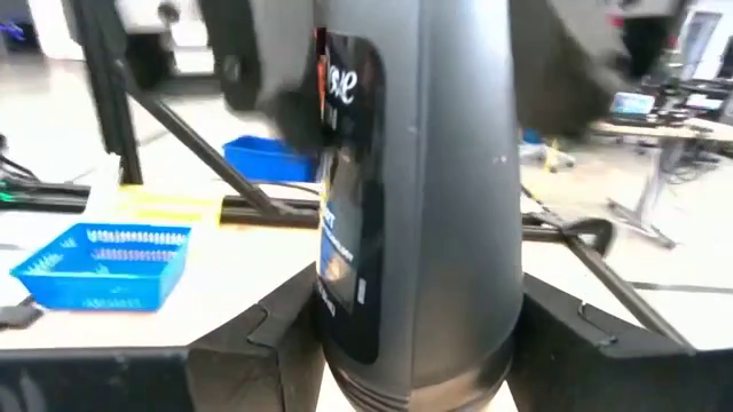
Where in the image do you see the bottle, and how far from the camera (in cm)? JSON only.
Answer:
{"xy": [412, 195], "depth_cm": 6.2}

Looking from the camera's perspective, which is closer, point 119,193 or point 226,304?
point 226,304

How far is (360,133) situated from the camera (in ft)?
0.209

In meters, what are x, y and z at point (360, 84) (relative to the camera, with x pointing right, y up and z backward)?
(-0.001, 0.021, -0.062)

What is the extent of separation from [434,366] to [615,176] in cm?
424.4

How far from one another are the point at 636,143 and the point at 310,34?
222.07 inches

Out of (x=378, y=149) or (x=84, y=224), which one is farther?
(x=84, y=224)

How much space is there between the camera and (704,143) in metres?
2.153

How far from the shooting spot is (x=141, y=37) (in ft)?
0.382

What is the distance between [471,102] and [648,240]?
3.102 meters

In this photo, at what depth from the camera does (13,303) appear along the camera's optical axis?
40.2cm

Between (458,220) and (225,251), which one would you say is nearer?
(458,220)

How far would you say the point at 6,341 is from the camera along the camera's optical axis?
0.361 meters

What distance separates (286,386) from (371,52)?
58 millimetres

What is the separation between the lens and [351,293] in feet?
0.231

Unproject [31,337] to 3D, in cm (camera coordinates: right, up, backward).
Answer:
(-33.7, -12.8, -36.8)

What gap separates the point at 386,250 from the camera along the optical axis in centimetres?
6.5

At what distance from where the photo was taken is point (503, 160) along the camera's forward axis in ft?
0.212
